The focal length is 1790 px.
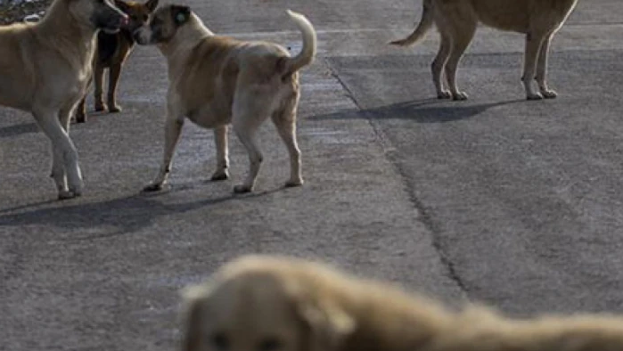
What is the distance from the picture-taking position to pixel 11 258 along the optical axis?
32.3ft

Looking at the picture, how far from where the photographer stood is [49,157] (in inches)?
525

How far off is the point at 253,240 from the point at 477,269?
154cm

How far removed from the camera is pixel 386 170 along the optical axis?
39.9 ft

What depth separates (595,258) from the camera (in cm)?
935

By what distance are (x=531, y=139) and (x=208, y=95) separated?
272 centimetres

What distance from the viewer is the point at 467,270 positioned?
9.09 m

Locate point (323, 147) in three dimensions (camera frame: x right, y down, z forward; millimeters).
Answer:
(92, -208, 13218)

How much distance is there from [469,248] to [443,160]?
2.94 meters

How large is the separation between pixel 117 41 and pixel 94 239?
533 centimetres

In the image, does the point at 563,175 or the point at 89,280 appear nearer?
the point at 89,280

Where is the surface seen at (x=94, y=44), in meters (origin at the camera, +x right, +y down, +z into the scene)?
(-1.52, -0.92, 12.45)

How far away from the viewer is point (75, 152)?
1185 centimetres

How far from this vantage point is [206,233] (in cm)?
1033

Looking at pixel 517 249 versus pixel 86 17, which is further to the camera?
pixel 86 17

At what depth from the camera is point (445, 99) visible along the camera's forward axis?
15.7 m

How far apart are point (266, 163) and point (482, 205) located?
2288 millimetres

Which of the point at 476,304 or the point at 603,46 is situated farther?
the point at 603,46

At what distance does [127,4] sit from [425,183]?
10.6 ft

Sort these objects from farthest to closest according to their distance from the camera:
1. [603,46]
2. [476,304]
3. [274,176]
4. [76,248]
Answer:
[603,46] → [274,176] → [76,248] → [476,304]

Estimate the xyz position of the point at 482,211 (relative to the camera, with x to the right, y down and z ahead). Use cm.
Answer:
(102, 21, 1063)

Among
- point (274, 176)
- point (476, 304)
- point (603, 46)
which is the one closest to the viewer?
point (476, 304)

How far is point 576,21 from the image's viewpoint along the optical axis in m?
21.8
